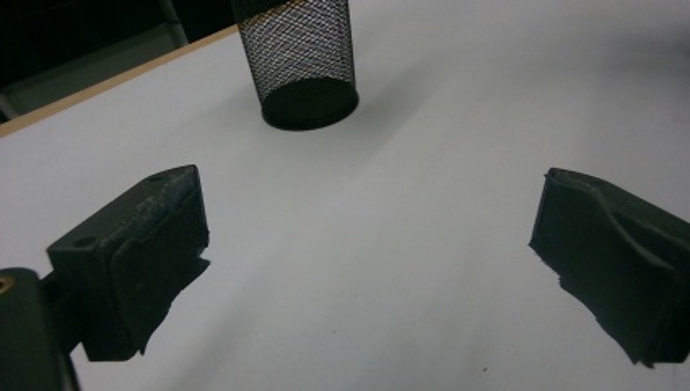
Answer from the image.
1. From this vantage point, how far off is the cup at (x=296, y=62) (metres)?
0.249 meters
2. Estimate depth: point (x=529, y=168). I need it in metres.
0.213 meters
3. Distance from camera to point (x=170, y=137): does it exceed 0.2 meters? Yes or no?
Yes
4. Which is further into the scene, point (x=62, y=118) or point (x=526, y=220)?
Point (x=62, y=118)
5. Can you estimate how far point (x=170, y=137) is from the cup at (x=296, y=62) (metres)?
0.127 meters
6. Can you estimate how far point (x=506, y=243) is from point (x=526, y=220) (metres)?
0.020 meters
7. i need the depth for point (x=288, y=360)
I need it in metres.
0.139 meters
